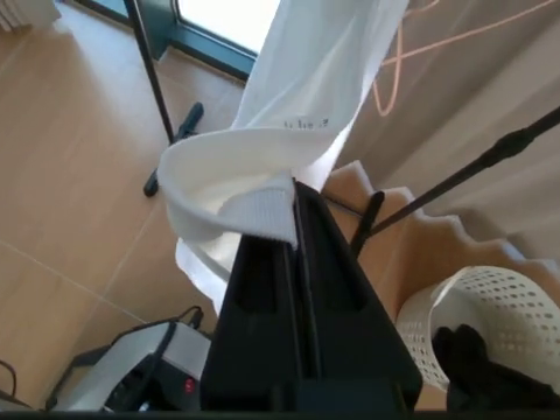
the point at (x=33, y=55) to the point at (x=63, y=169) dist (feet): 1.7
the point at (x=138, y=343) to the point at (x=426, y=32) dist (feet): 3.3
the point at (x=477, y=288) to the point at (x=212, y=119) dist (feet): 3.6
